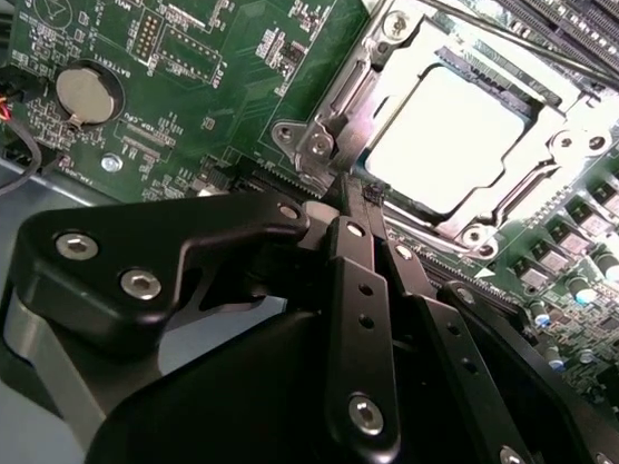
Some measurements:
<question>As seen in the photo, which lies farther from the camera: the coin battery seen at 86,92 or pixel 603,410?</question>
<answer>Pixel 603,410 lies farther out.</answer>
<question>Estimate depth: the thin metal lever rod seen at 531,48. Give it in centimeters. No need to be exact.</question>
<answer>Approximately 13 cm.</answer>
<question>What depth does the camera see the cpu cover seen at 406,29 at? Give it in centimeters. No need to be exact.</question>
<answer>The depth is 13 cm.</answer>
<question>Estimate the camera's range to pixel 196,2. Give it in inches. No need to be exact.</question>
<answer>Looks like 5 in.</answer>
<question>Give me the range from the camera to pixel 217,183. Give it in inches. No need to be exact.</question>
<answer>6 in or so.</answer>
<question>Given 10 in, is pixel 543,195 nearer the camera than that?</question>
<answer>Yes</answer>
